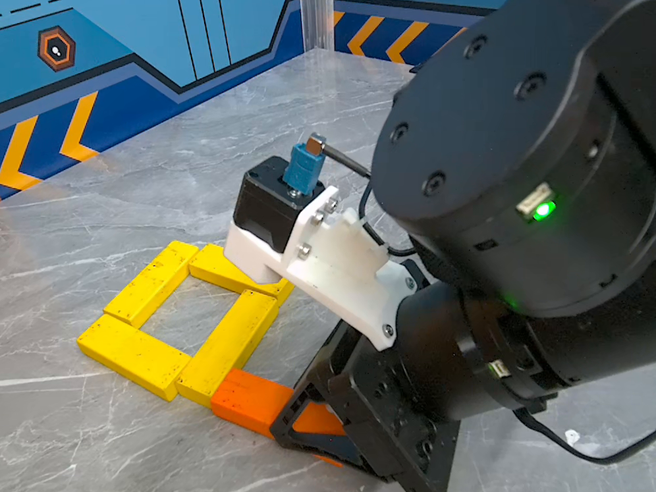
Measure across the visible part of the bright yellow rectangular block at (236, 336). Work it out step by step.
Physical span ≈ 9.4 cm
Endpoints: (189, 399), (268, 295)
Apparent span = √((268 - 189)² + (399 - 295)²) = 131 px
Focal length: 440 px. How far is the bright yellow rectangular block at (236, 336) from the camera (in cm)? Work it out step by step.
Distance from the camera = focal length · physical span / apparent span = 440 · 9.4 / 131 = 31.6 cm
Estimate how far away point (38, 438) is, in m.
0.29
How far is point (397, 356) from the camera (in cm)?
19.4
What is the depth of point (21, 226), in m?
0.47
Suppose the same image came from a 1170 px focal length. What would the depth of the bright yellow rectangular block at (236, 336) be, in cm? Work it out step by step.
Distance from the camera = focal length · physical span / apparent span = 1170 · 9.4 / 131 = 84.0 cm
